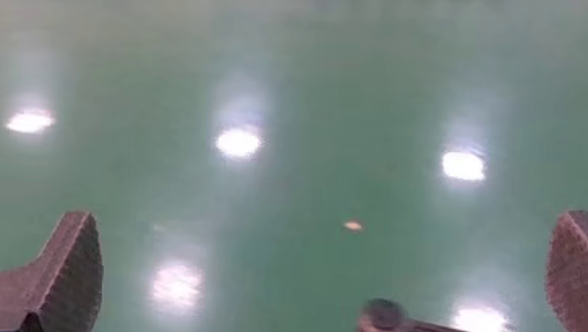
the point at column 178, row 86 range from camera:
8.6 feet
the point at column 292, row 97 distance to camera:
8.6 feet
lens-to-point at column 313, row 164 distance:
7.4 feet
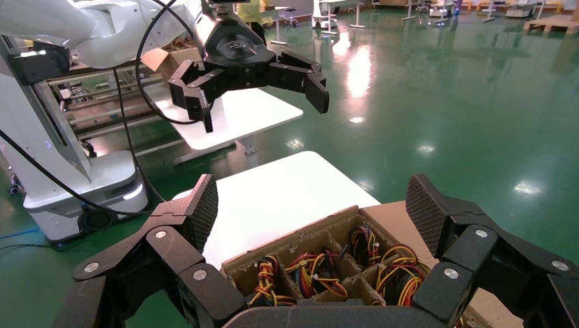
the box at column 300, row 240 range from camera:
1.6 feet
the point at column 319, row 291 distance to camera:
1.3 feet
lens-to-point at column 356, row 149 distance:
7.8 feet
